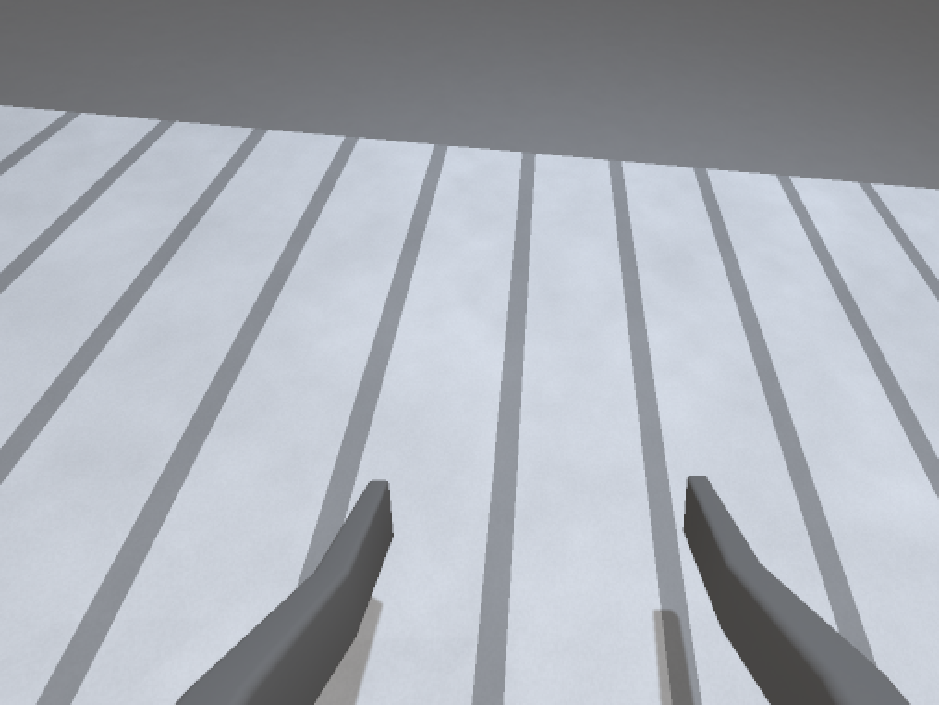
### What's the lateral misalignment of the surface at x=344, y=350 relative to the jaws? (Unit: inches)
2.7 in to the left, approximately.

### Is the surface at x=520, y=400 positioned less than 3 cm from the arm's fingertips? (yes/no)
No

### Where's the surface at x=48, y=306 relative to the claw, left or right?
Left.

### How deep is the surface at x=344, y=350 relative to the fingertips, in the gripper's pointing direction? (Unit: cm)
Looks like 7.0 cm.

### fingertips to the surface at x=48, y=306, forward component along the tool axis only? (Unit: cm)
That'd be 7.9 cm.

